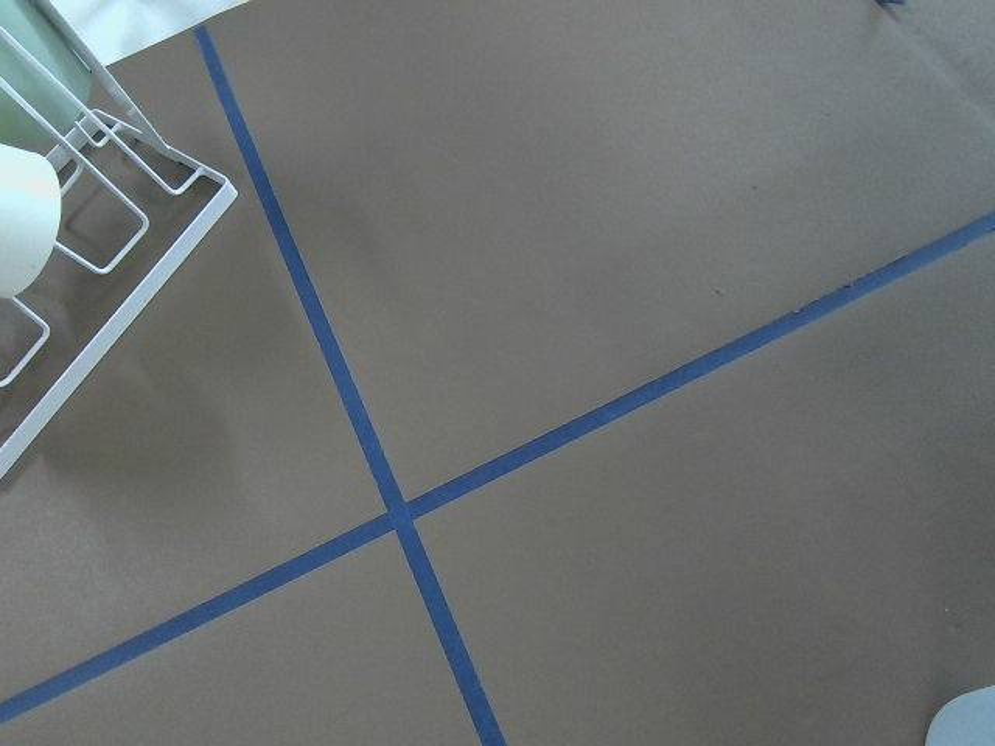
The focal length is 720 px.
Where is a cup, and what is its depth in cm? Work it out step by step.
Location: (28, 179)
Endpoints: (31, 153), (31, 283)
Span in the image = 283 − 153 = 130 px
Real span ≈ 6.5 cm
Distance = focal length × real span ÷ span in the image = 720 × 6.5 ÷ 130 = 36.0 cm
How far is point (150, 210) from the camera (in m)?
0.45
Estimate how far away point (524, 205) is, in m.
0.43
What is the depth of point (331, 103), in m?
0.48
